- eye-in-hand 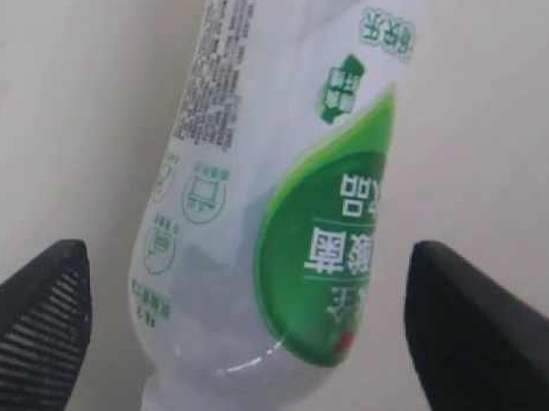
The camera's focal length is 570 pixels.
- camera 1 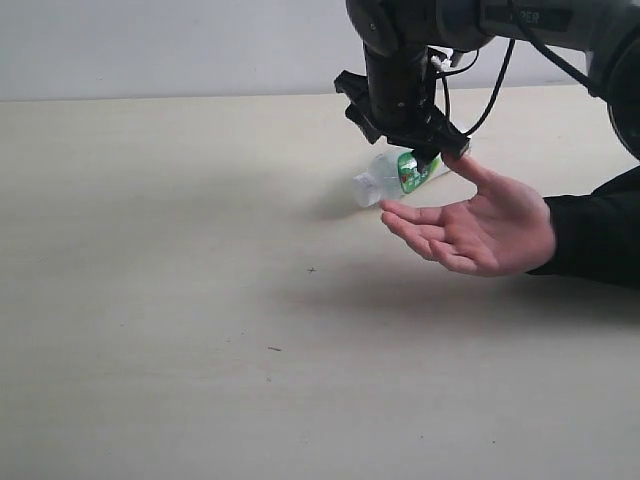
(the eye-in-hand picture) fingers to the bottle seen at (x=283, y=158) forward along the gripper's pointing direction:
0.7 in.
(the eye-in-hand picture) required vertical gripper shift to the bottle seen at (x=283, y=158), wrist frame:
Up 0.8 in.
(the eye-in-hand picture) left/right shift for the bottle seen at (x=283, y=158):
Right 0.3 in.
